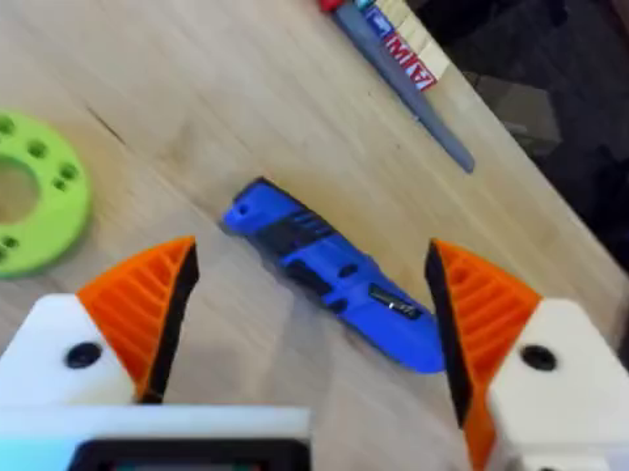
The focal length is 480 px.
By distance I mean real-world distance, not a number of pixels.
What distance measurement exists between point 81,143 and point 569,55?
2.729m

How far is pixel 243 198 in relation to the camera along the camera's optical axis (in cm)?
31.8

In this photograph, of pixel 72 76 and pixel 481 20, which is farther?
pixel 481 20

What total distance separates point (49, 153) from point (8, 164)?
0.023 m

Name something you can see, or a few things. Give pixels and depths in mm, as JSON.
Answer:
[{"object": "blue screwdriver", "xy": [332, 278], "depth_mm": 327}]

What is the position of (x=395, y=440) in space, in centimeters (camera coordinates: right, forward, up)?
(6.2, 37.3, -15.8)

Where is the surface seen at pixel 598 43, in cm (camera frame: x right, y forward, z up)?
(154.7, 264.4, 105.1)

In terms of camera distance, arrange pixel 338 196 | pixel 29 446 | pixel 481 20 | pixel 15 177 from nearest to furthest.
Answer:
pixel 29 446, pixel 15 177, pixel 338 196, pixel 481 20

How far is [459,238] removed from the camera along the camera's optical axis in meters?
0.455

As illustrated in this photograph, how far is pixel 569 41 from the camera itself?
8.138 feet

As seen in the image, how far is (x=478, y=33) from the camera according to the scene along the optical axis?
6.725 feet

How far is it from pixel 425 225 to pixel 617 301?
0.306 meters

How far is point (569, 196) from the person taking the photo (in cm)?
219.0

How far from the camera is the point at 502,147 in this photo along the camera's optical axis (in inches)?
20.41

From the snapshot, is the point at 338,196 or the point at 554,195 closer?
the point at 338,196

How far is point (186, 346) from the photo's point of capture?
30.3cm

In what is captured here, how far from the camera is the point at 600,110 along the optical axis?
2.504 m

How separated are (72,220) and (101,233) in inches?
1.06
